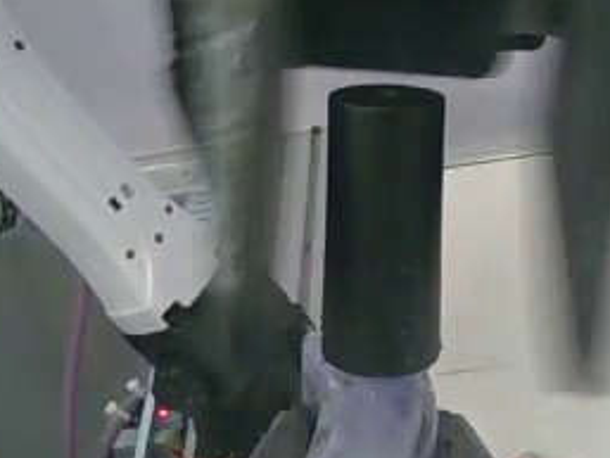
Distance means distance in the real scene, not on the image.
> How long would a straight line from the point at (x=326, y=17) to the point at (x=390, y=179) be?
The point at (x=390, y=179) lies at a distance from the point at (x=326, y=17) of about 0.068 meters.
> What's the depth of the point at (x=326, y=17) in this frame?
From the viewpoint of this photo, the point at (x=326, y=17) is 0.168 meters away.
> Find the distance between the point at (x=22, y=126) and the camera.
The point at (x=22, y=126) sits 0.459 meters from the camera.
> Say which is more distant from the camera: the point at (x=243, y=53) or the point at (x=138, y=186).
Given the point at (x=243, y=53) and the point at (x=138, y=186), the farther one from the lens is the point at (x=138, y=186).
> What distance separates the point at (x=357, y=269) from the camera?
The z-distance from the camera to the point at (x=357, y=269) is 0.111 meters.
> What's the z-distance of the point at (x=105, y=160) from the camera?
The depth of the point at (x=105, y=160) is 0.486 meters.
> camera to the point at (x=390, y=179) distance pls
Measured from the camera, the point at (x=390, y=179) is 0.108 meters away.
